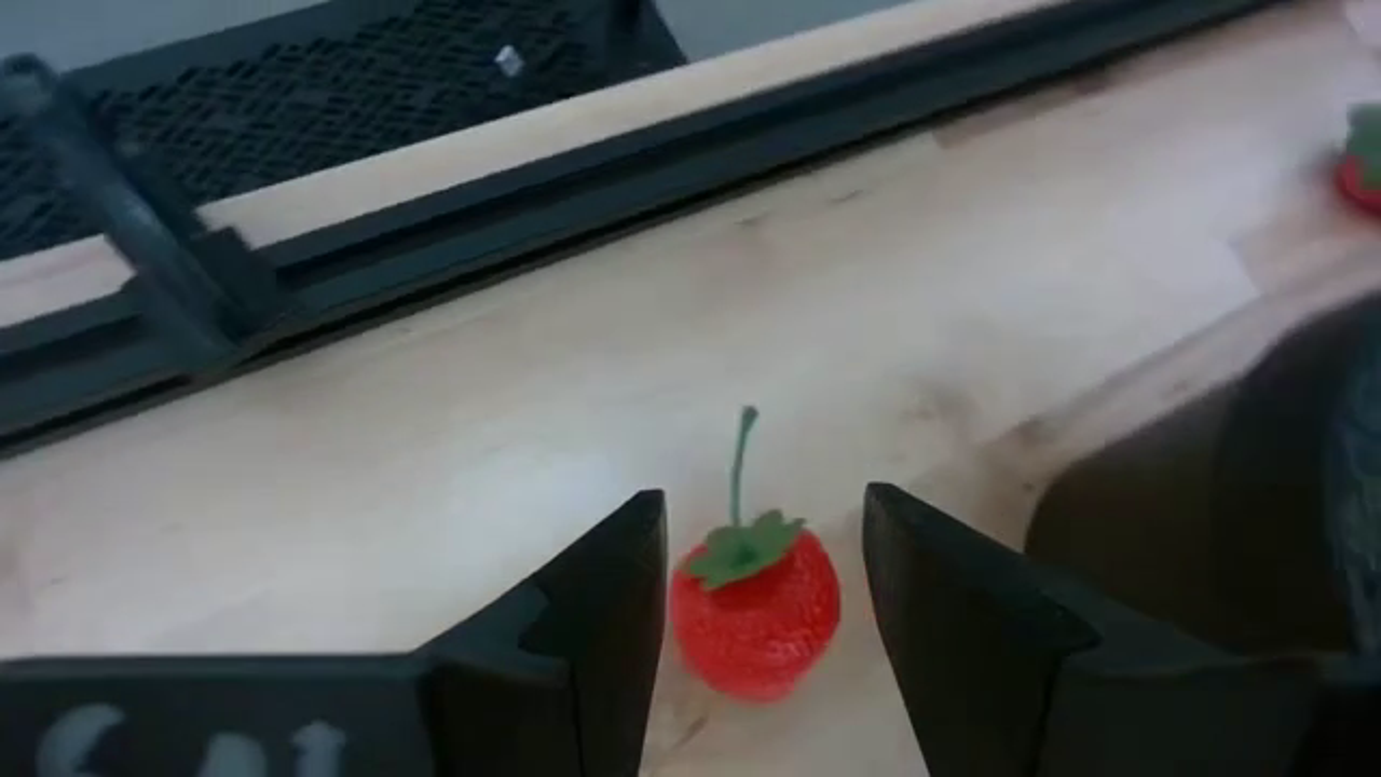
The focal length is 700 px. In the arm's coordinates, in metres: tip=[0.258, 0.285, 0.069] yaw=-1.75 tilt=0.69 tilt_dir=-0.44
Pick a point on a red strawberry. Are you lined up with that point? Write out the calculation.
Red strawberry: pixel (756, 616)
Spot straight below the gripper: (677, 558)
Gap right in the picture ≈ 0.009 m
Gap up in the picture ≈ -0.015 m
Picture right, in the arm's axes = (cos(yaw), sin(yaw)) = (cos(-1.75), sin(-1.75)) = (-0.178, -0.984)
Picture up, in the arm's axes = (-sin(yaw), cos(yaw)) = (0.984, -0.178)
Move = gap right · picture right + gap up · picture up = 0.009 · (-0.178, -0.984) + (-0.015) · (0.984, -0.178) = (-0.016, -0.006) m
Goal = tip + move = (0.258, 0.285) + (-0.016, -0.006) = (0.242, 0.279) m
Distance to move = √((-0.016)² + (-0.006)²) = 0.017 m
Lined up (within 0.02 m)? 0.017 < 0.02, so yes
